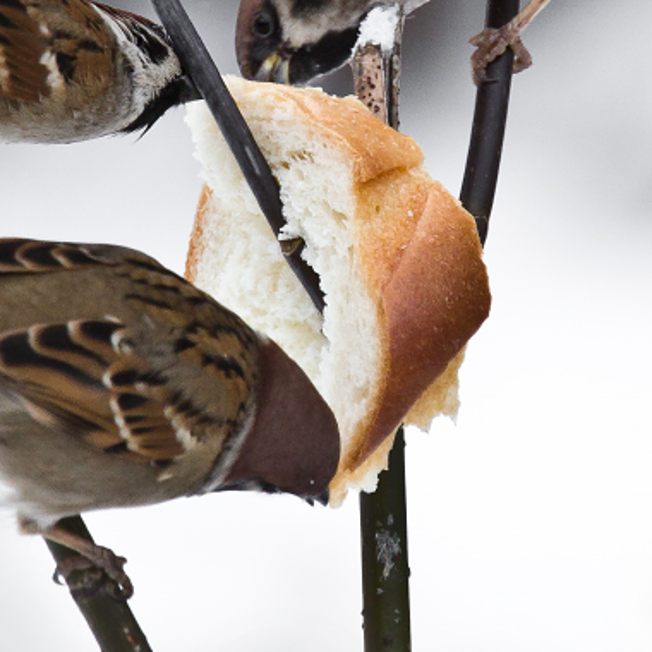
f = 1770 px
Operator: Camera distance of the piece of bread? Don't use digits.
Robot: Twenty-seven centimetres
